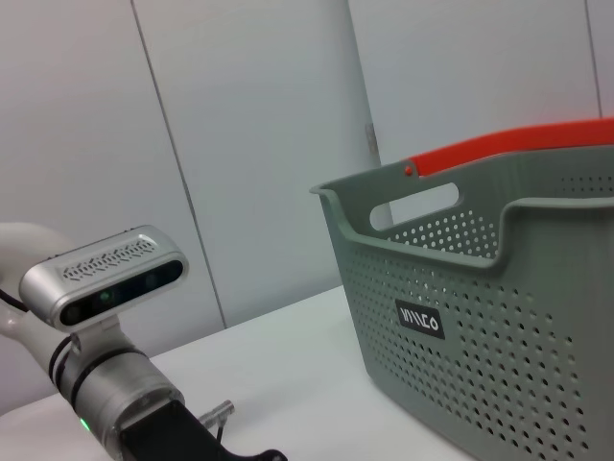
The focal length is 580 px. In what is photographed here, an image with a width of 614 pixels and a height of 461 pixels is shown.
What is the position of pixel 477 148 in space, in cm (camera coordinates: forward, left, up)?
(63.1, -17.8, 9.1)

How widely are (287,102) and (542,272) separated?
642 millimetres

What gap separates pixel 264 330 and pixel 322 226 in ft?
0.73

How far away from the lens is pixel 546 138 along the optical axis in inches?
23.33

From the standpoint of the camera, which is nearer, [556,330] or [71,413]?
[556,330]

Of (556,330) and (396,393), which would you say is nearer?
(556,330)

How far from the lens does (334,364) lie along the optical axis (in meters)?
0.63

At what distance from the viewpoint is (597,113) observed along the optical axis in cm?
55.4

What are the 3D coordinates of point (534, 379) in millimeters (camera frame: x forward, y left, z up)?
(327, -124, -82)

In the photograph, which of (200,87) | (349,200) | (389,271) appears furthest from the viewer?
(200,87)

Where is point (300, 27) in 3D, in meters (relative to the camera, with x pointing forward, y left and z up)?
(0.868, 0.018, 0.305)

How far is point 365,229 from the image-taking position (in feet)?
1.94

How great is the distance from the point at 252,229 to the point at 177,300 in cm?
15.3

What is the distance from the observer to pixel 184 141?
0.83 metres

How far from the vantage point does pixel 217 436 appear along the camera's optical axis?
0.53m

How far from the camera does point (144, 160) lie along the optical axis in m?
0.81

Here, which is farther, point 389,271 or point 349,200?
point 349,200

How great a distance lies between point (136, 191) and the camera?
2.676 ft

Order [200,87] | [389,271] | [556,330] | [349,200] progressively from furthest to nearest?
[200,87] → [349,200] → [389,271] → [556,330]

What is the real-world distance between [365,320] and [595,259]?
273mm

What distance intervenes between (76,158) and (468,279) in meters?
0.61

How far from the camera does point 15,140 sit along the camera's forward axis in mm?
747

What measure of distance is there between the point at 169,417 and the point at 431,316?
0.635 ft
